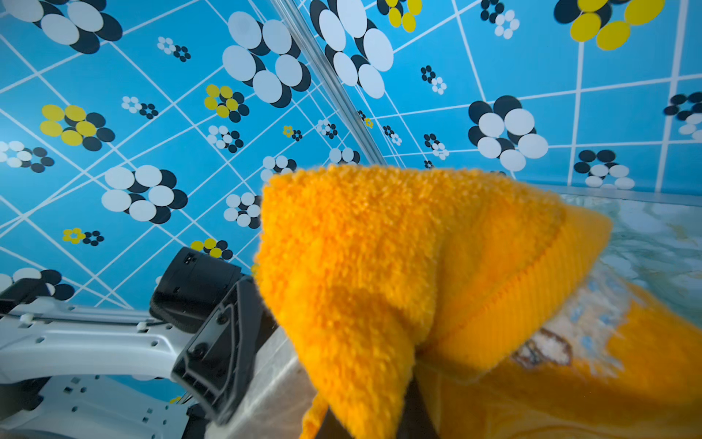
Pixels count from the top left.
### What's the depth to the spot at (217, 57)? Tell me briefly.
Around 24.0 inches.

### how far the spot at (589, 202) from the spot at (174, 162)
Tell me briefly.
34.9 inches

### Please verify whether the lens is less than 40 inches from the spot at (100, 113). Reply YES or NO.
YES

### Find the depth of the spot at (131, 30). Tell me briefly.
Looks like 20.5 inches.

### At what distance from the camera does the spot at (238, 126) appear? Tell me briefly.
26.1 inches.

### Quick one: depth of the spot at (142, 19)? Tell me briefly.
Roughly 20.8 inches from the viewpoint.

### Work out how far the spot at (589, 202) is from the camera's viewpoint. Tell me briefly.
The spot at (589, 202) sits about 17.0 inches away.

